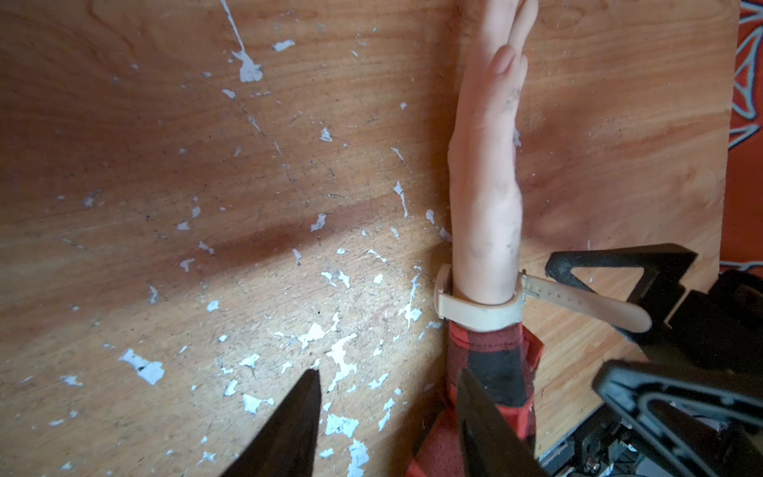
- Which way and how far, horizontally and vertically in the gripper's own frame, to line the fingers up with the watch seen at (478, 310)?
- 0.055 m to the right, 0.023 m down
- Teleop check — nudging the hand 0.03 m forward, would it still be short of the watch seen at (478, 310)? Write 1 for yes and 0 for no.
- 1
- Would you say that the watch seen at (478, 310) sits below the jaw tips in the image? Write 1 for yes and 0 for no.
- 0
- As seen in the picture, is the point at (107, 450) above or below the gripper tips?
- below
